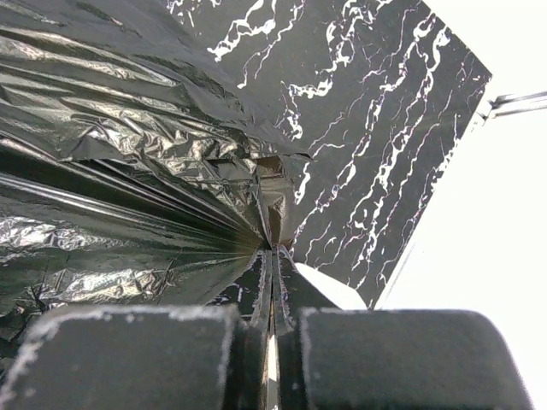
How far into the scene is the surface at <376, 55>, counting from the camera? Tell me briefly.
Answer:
Depth: 48.3 cm.
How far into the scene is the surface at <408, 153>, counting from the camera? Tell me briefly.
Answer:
Depth: 51.8 cm.
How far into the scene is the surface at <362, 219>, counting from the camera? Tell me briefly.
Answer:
Depth: 50.4 cm.
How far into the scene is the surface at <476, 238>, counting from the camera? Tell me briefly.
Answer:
Depth: 52.8 cm.
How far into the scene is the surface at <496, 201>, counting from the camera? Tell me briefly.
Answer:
Depth: 53.1 cm.
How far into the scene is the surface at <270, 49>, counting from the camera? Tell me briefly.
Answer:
Depth: 43.2 cm.
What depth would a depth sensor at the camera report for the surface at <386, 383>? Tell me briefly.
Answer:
Maybe 3.0 cm.
